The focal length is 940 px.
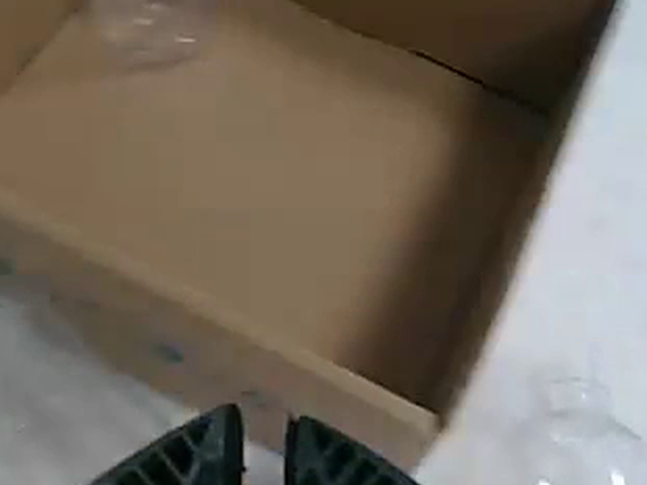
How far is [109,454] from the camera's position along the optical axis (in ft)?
0.761

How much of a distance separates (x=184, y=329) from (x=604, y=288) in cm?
15.0

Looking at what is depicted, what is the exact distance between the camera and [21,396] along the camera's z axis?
0.775ft

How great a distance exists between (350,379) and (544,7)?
0.142 metres

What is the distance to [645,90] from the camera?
1.162 ft

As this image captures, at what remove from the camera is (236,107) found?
30.5 centimetres

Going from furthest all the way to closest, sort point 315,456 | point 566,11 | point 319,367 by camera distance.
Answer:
point 566,11
point 319,367
point 315,456

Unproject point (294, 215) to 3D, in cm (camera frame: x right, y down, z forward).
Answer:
(-0.9, -0.8, 28.6)

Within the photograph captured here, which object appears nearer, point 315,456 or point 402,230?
point 315,456

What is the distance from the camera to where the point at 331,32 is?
32.5 centimetres

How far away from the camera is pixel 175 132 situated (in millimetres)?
296

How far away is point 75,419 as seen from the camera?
0.235 meters

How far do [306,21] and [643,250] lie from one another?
13.6cm

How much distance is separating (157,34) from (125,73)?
0.017 meters

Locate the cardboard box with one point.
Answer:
[510,248]

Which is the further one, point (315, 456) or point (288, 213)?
point (288, 213)

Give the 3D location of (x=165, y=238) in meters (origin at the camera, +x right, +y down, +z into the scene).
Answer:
(-0.046, -0.001, 0.273)

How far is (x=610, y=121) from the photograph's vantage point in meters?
0.342
